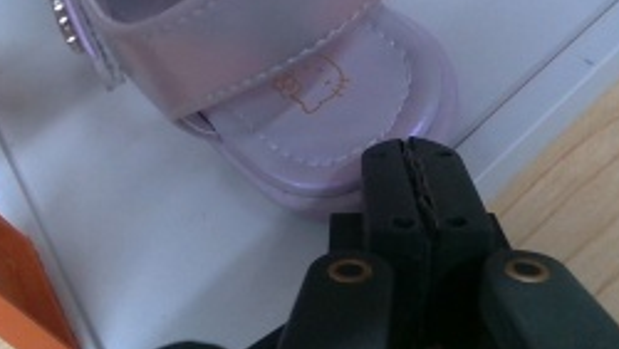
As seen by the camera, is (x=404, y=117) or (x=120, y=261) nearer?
(x=404, y=117)

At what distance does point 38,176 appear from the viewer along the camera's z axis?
0.515 ft

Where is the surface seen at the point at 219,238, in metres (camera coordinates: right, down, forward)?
(-0.021, 0.015, 0.129)

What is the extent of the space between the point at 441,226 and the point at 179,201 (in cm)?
8.3

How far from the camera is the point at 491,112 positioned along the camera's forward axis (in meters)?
0.121

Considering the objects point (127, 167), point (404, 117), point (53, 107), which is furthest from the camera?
point (53, 107)

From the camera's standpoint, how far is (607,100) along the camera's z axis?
0.401ft

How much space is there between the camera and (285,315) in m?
0.109

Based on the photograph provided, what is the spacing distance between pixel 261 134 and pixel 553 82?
0.068 metres

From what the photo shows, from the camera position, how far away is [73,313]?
0.130 meters

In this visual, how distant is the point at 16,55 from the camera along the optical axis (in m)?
0.187

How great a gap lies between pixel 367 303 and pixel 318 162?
1.49 inches

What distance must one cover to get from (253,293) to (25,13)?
0.475 ft

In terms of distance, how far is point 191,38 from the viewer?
0.261 ft

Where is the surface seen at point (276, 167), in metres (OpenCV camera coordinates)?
(-0.006, -0.001, 0.098)

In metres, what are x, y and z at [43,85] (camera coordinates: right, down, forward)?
(-0.084, -0.028, 0.175)

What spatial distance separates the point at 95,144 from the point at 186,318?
0.204 feet

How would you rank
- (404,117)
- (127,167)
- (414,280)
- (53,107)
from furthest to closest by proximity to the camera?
(53,107)
(127,167)
(404,117)
(414,280)

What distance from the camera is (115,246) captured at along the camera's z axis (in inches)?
5.42

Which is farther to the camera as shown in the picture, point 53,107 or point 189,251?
point 53,107

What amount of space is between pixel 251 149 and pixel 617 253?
0.255ft

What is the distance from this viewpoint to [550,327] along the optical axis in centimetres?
5.8

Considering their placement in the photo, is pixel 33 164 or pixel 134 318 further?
pixel 33 164
